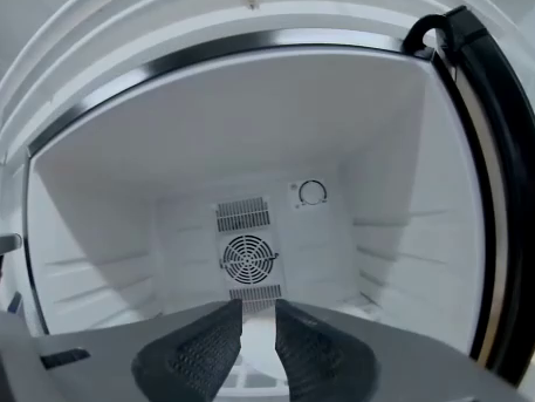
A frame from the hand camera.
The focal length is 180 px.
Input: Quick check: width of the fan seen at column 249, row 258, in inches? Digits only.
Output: 3.2
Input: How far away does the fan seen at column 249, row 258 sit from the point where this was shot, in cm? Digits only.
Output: 28.1
